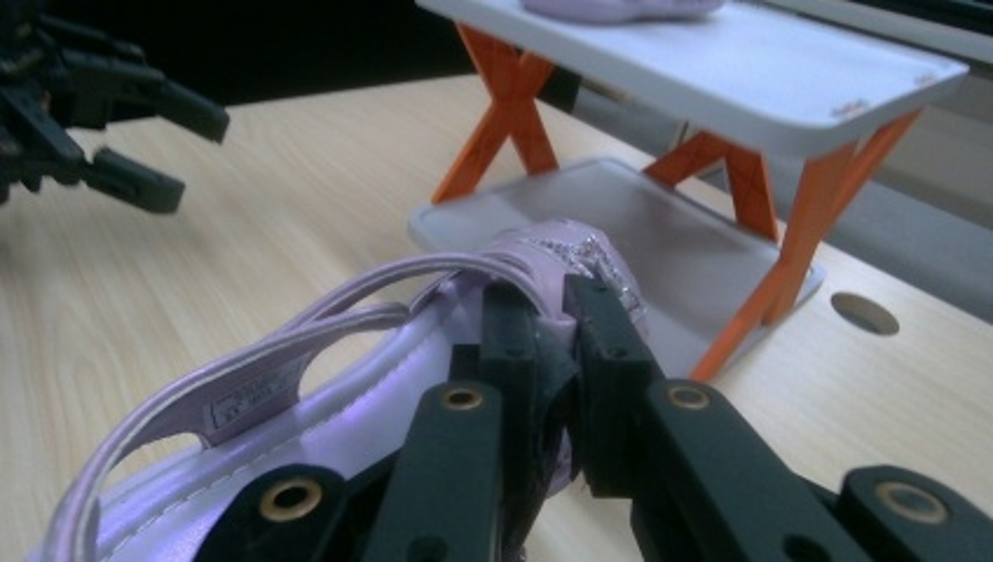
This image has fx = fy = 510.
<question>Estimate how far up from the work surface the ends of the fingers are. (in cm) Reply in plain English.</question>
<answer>To bring its tips level with the work surface, the hand must descend 15 centimeters.</answer>
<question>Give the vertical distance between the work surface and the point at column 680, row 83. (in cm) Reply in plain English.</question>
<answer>The point at column 680, row 83 is 17 centimeters above the work surface.</answer>
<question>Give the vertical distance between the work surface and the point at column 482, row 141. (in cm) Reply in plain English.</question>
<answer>Measured up from the work surface, the point at column 482, row 141 is at 6 centimeters.</answer>
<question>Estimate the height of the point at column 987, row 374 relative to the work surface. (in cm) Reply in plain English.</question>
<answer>The point at column 987, row 374 is 0 centimeters above the work surface.</answer>
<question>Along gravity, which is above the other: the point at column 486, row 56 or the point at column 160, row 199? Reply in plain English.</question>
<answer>The one that's higher is the point at column 486, row 56.</answer>
